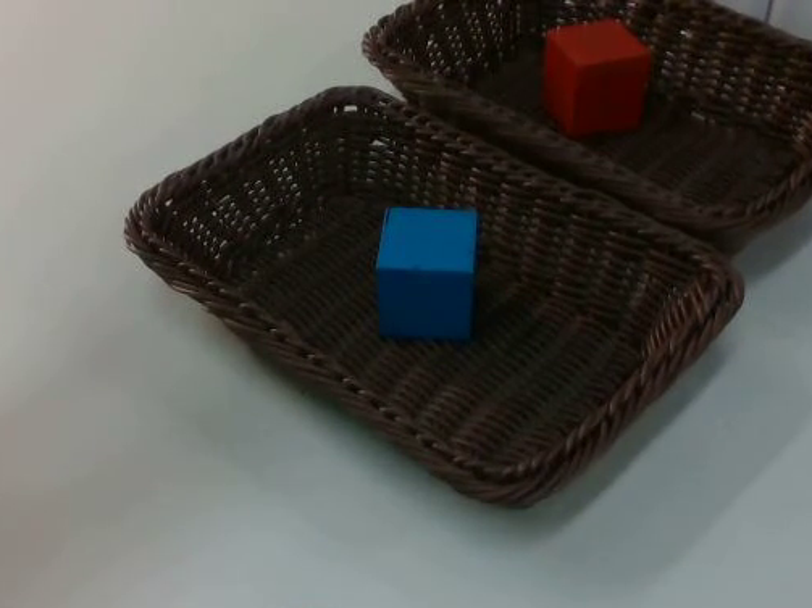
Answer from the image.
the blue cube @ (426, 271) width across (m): 0.049
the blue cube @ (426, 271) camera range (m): 0.499
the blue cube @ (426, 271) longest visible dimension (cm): 7.0
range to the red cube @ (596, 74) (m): 0.605
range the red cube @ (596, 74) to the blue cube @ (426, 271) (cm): 20.4
